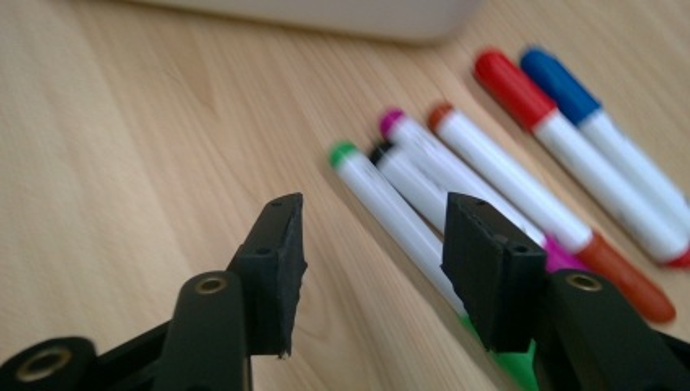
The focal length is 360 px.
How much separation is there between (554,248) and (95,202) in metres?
0.200

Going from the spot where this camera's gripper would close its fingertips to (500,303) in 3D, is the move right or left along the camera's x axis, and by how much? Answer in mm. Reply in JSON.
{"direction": "right", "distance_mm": 23}

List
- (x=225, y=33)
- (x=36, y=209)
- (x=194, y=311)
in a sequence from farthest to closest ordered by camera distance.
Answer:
(x=225, y=33) → (x=36, y=209) → (x=194, y=311)

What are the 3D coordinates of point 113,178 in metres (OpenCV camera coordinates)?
(-0.103, -0.008, 0.157)

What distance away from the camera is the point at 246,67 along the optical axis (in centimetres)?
17.8

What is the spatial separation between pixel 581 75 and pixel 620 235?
0.089 meters

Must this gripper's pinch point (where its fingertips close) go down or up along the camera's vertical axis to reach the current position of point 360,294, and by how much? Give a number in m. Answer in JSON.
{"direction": "down", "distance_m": 0.036}

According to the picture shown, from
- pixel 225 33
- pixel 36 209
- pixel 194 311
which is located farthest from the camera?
pixel 225 33

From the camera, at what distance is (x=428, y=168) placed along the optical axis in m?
0.158

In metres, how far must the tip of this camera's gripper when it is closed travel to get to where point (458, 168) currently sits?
0.066

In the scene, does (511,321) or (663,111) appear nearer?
(511,321)

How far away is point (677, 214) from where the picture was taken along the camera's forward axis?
16.2 centimetres

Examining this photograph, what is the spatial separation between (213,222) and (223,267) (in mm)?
21

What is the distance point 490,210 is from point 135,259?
0.141m

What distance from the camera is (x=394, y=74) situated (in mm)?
185

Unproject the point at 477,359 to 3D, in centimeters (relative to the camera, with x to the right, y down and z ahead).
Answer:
(5.7, 7.0, 15.0)

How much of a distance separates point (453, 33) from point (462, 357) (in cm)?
16.4

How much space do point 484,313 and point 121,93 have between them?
18.1 centimetres

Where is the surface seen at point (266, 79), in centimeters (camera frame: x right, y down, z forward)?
(-3.9, -5.8, 17.7)

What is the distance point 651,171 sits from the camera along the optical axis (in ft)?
0.545

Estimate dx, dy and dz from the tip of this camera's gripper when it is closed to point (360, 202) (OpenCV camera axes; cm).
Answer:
(-0.1, -0.3, 5.2)

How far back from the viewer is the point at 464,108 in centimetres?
18.2

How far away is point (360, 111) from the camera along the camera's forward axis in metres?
0.177

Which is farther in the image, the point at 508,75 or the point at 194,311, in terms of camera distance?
the point at 508,75

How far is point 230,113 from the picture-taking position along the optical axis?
0.170 metres

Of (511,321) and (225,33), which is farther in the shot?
(225,33)

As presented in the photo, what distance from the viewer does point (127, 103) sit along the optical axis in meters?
0.167
